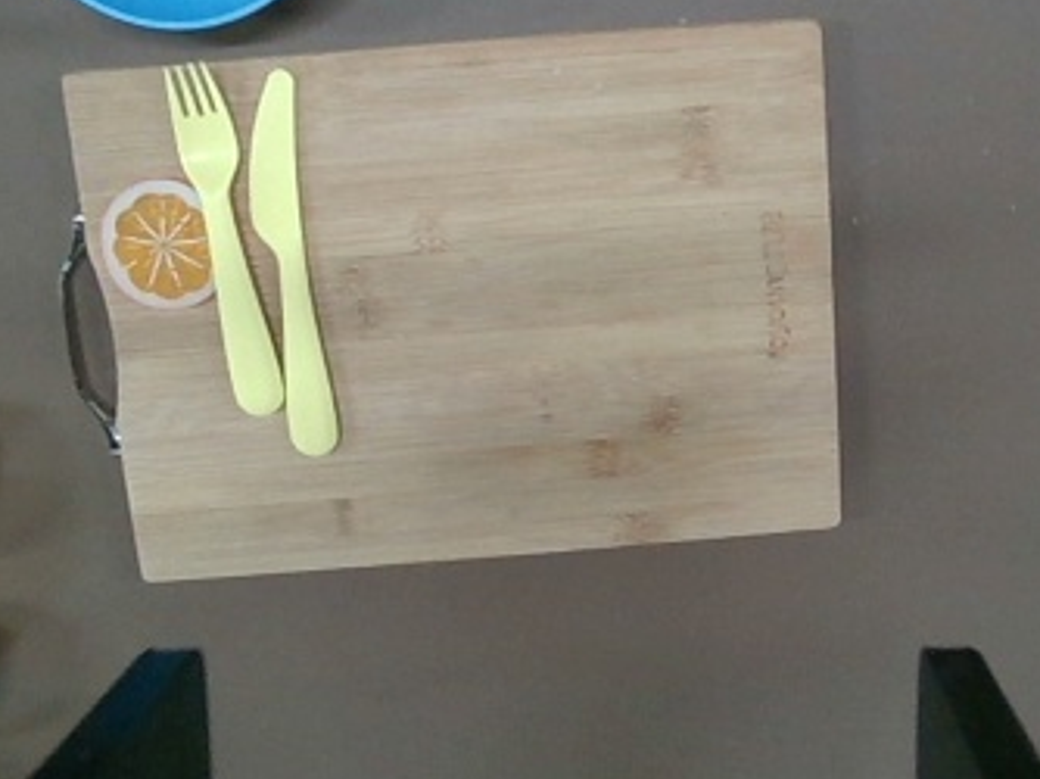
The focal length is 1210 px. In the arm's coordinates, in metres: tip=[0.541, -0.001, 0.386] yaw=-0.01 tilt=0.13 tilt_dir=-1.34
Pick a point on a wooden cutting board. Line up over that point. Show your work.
Wooden cutting board: at (574, 229)
Spot straight below the gripper: (591, 179)
Gap right in the image ≈ -0.009 m
Gap up in the image ≈ -0.022 m
Image right, in the arm's axes = (cos(yaw), sin(yaw)) = (cos(-0.01), sin(-0.01)) = (1.000, -0.010)
Image up, in the arm's axes = (-sin(yaw), cos(yaw)) = (0.010, 1.000)
Move = gap right × image right + gap up × image up = -0.009 × (1.000, -0.010) + (-0.022) × (0.010, 1.000) = (-0.009, -0.022) m
Goal = tip + move = (0.541, -0.001) + (-0.009, -0.022) = (0.532, -0.023) m
Length of the move = √((-0.009)² + (-0.022)²) = 0.024 m
Lined up already (within 0.02 m)? 0.024 ≥ 0.02, so no
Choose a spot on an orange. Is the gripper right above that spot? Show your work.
Orange: at (157, 244)
Spot straight below the gripper: (591, 179)
Gap right in the image ≈ -0.191 m
Gap up in the image ≈ -0.025 m
Image right, in the arm's axes = (cos(yaw), sin(yaw)) = (cos(-0.01), sin(-0.01)) = (1.000, -0.010)
Image up, in the arm's axes = (-sin(yaw), cos(yaw)) = (0.010, 1.000)
Move = gap right × image right + gap up × image up = -0.191 × (1.000, -0.010) + (-0.025) × (0.010, 1.000) = (-0.191, -0.023) m
Goal = tip + move = (0.541, -0.001) + (-0.191, -0.023) = (0.350, -0.024) m
Length of the move = √((-0.191)² + (-0.023)²) = 0.192 m
Lined up (within 0.02 m)? 0.192 ≥ 0.02, so no
